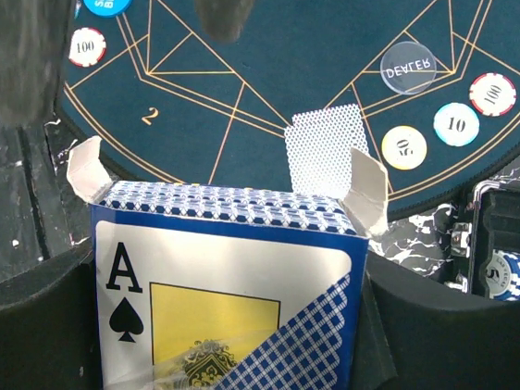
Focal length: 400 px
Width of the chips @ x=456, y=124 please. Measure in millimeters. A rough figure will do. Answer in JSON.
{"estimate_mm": 41}
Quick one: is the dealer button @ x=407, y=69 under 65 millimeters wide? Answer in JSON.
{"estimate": true}
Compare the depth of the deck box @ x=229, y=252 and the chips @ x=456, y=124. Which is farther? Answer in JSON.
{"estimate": "chips"}
